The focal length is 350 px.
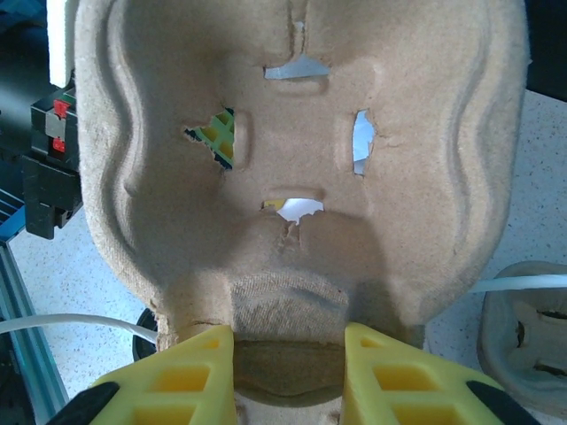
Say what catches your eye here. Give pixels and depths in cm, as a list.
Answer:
- carrier (301, 159): 12.0 cm

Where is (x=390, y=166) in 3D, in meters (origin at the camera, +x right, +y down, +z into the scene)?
(0.033, -0.016, 0.110)

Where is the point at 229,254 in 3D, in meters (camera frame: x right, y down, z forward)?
(-0.016, 0.011, 0.102)

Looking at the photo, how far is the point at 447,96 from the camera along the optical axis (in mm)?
88

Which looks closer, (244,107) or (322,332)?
(322,332)

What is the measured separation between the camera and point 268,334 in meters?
0.088

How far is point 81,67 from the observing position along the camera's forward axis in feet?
0.261

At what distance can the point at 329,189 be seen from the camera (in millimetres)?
121

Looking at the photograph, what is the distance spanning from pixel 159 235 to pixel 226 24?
2.40 inches

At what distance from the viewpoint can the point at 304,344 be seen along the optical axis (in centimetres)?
8.8

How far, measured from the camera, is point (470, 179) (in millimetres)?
85

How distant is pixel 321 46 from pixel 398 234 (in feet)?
0.195

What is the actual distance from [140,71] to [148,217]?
3.7 centimetres

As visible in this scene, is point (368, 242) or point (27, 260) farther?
point (27, 260)

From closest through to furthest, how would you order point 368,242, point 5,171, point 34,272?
point 368,242 < point 34,272 < point 5,171

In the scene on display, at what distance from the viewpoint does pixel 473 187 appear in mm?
85

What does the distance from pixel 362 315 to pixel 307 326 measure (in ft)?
0.053

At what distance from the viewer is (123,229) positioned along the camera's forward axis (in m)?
0.086
